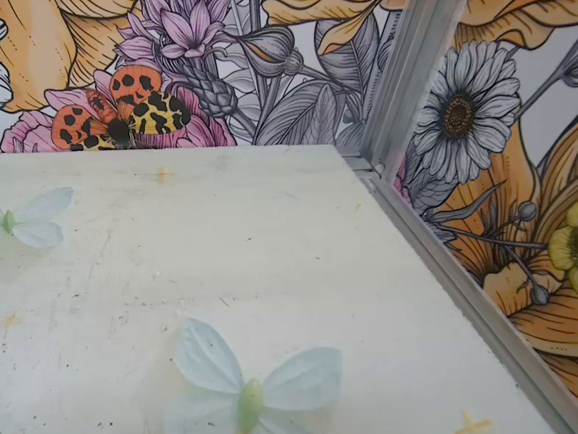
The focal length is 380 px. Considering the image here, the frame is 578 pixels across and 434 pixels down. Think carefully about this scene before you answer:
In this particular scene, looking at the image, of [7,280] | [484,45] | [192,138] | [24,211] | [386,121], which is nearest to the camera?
[7,280]

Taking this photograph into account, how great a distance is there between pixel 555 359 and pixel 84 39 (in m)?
0.476

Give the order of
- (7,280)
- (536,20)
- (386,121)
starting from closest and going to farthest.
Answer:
1. (7,280)
2. (536,20)
3. (386,121)

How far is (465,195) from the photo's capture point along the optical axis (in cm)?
42.0

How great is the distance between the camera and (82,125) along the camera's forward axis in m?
0.393

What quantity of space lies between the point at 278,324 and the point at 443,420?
103mm

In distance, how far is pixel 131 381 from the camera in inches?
7.73

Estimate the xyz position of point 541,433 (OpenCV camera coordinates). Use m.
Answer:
(0.134, 0.112, 0.235)

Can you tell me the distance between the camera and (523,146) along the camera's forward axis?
14.51 inches

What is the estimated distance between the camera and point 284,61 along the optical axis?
17.09 inches

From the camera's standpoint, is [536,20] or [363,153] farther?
[363,153]

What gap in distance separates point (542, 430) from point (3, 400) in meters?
0.296

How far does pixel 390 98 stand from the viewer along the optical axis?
0.479 meters

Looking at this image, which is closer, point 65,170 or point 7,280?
point 7,280

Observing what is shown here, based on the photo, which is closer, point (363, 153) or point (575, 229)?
point (575, 229)

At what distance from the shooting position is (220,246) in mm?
301

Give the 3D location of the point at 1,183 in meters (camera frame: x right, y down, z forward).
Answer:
(-0.267, -0.031, 0.311)

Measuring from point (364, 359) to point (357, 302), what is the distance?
1.77 inches

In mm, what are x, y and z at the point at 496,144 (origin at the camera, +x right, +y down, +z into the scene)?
(170, -55, 390)

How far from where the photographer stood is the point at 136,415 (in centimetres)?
18.3

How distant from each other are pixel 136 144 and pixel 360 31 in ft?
0.865

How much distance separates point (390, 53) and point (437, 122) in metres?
0.087

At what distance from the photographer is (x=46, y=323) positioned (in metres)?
0.212
